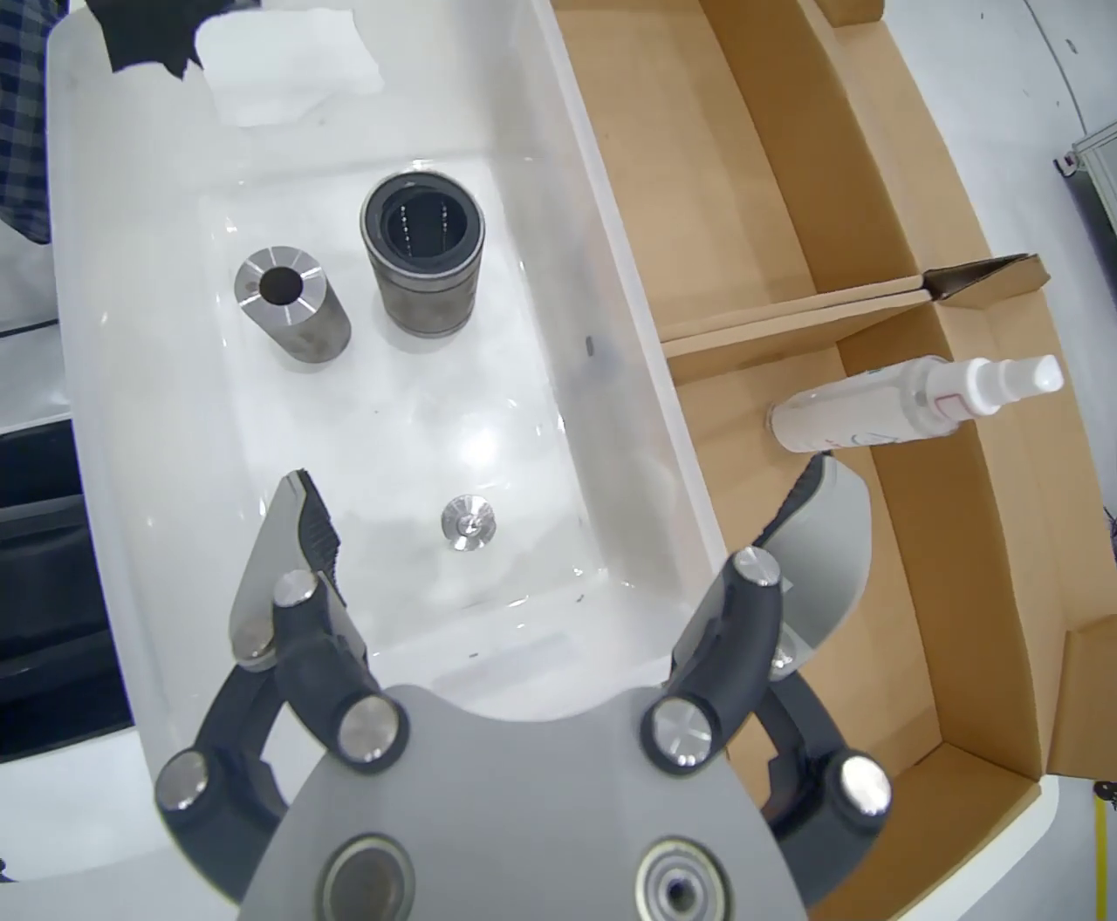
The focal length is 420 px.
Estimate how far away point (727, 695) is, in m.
0.065
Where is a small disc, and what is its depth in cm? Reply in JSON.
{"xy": [468, 523], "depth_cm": 23.5}
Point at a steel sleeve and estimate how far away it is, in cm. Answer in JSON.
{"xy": [293, 305], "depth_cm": 18.1}
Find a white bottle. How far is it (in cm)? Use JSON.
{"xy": [908, 405], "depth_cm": 18.8}
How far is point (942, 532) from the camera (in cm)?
26.0
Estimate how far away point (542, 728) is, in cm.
5.8
